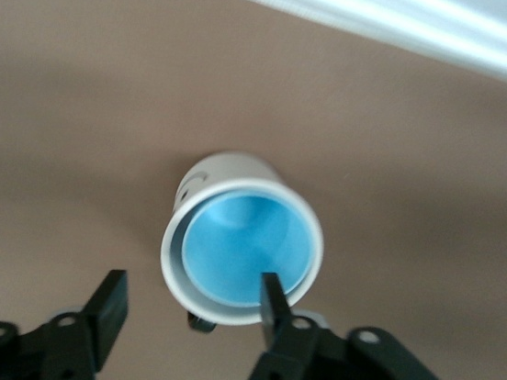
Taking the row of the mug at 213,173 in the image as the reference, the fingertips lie below it.
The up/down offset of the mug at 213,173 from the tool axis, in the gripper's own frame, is 5cm up.
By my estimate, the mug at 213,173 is 22cm from the camera.
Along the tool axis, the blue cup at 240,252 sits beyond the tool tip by 8cm.
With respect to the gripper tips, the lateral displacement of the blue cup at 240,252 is 3cm to the right.
